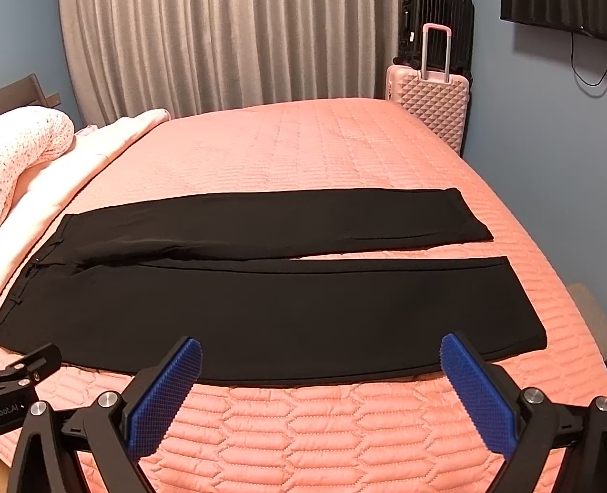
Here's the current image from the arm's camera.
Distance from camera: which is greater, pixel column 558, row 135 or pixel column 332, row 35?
pixel column 332, row 35
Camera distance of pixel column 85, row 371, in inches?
11.4 in
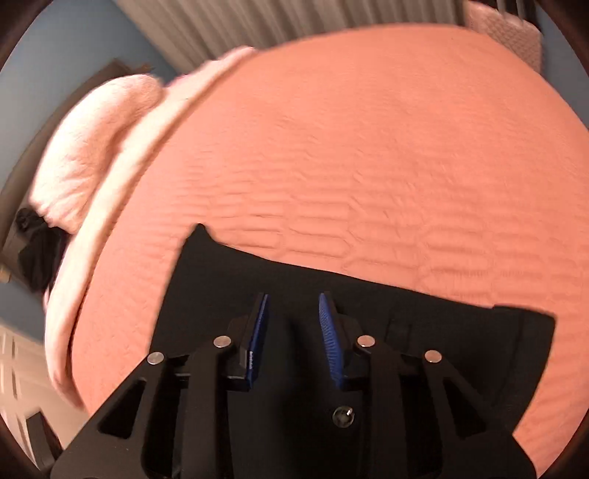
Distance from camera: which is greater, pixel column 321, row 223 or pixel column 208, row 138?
pixel column 208, row 138
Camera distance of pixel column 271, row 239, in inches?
8.6 in
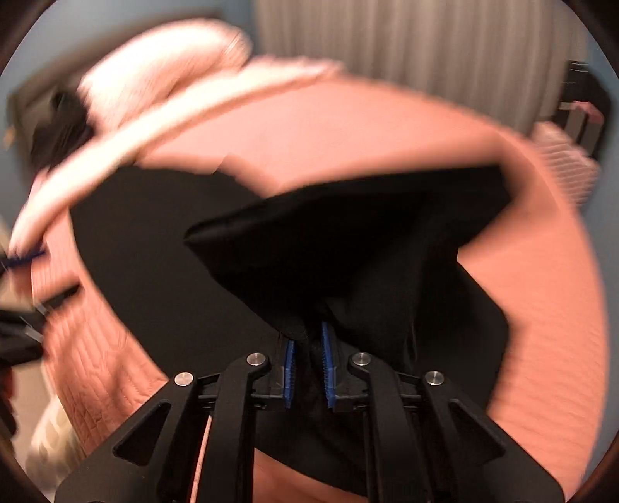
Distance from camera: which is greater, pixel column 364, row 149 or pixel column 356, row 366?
pixel column 364, row 149
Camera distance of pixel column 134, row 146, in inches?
17.5 in
